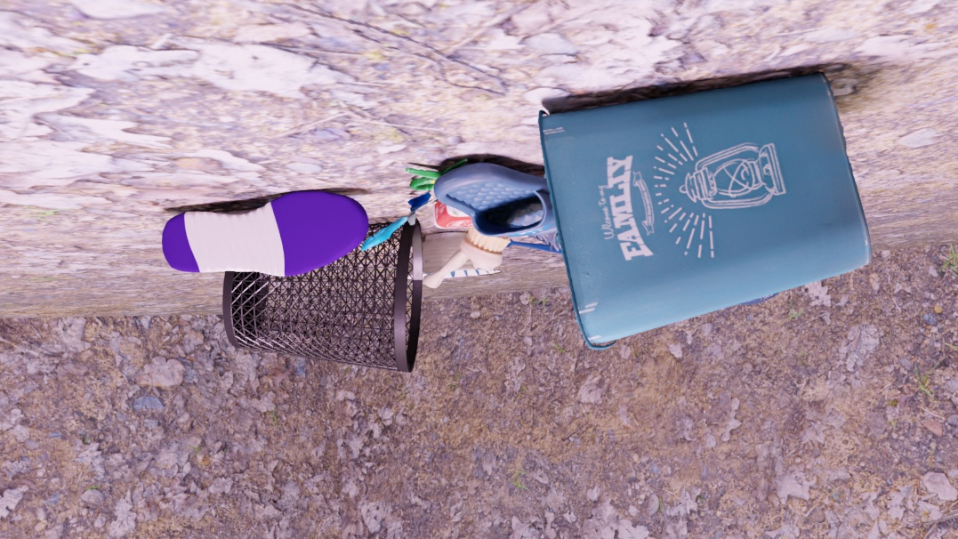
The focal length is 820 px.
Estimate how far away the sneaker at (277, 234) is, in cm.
95.6
